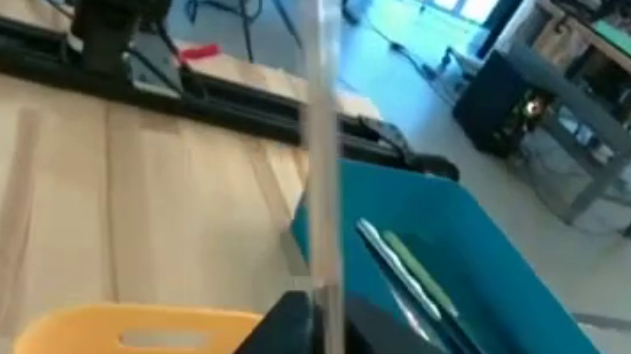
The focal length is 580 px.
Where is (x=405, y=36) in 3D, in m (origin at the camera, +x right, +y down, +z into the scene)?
(0.670, -1.063, 4.535)

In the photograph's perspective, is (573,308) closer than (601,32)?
Yes

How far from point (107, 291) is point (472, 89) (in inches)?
138.04

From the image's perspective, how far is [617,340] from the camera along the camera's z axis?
2.435 meters

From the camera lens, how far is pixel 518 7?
14.311ft

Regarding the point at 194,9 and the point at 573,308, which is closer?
the point at 573,308

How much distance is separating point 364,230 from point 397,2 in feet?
15.894

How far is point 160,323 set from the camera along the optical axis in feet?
0.859

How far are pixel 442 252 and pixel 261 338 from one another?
51.6 centimetres

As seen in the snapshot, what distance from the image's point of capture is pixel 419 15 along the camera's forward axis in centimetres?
508.8

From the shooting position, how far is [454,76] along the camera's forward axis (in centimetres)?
421.1

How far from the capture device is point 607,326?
8.180ft

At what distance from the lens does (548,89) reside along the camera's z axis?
132.24 inches

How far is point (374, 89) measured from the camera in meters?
3.526

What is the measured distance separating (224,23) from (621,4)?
2.369m

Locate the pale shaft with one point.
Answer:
(327, 269)

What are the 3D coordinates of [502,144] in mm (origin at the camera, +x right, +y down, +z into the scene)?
(1097, -187, 3507)

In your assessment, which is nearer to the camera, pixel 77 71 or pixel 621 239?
pixel 77 71
